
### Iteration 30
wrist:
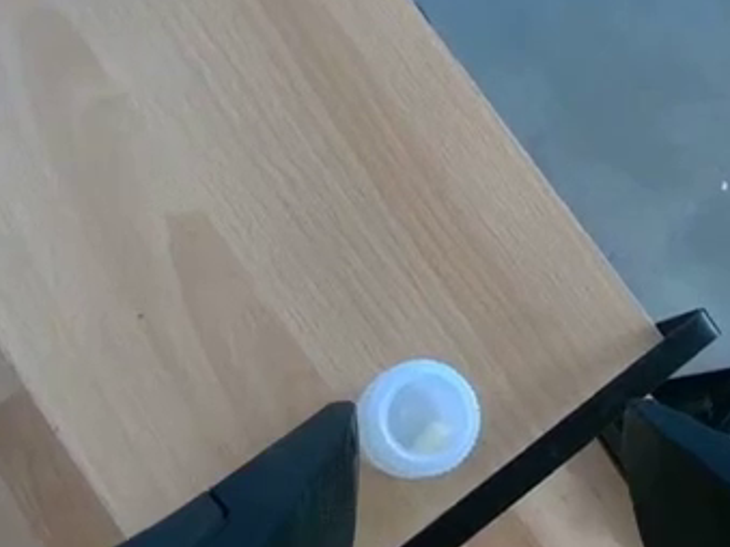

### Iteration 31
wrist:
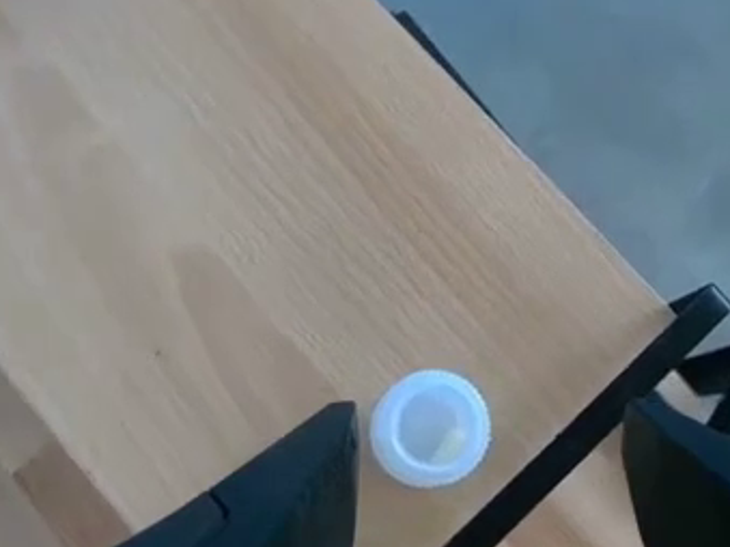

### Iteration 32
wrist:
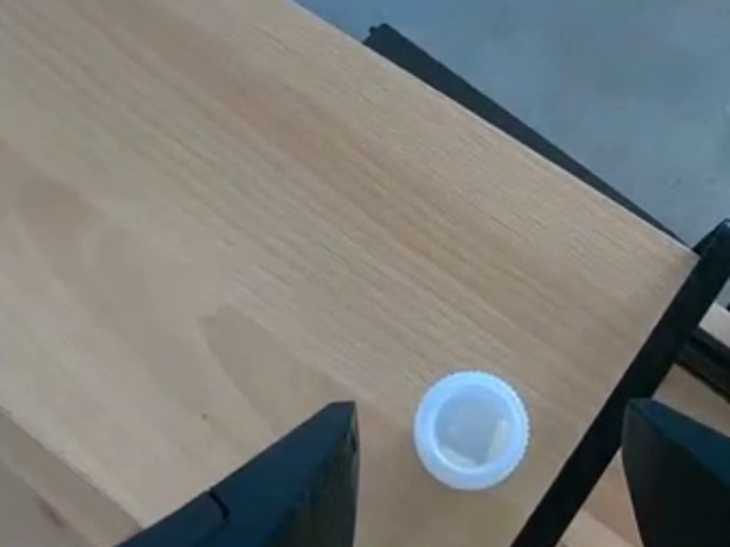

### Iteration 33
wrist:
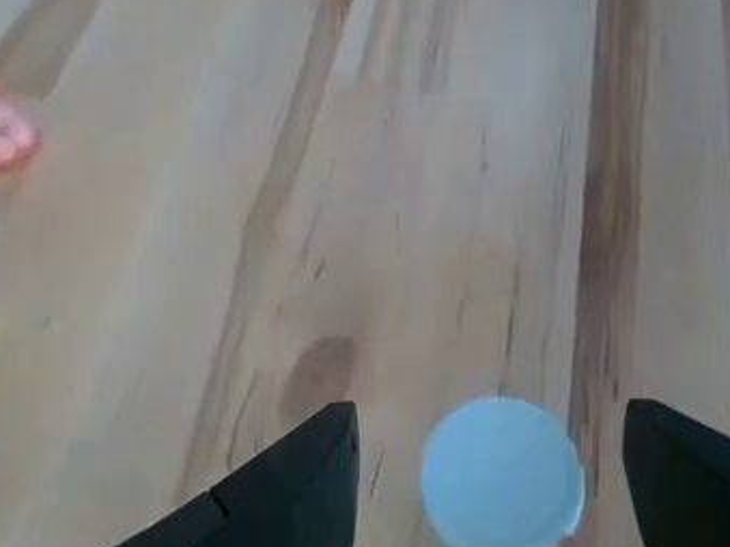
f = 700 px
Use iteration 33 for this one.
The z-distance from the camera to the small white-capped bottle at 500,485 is 0.113 meters.
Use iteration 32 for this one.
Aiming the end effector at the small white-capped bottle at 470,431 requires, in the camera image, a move down.
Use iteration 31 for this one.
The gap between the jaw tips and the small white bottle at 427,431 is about 0.083 meters.
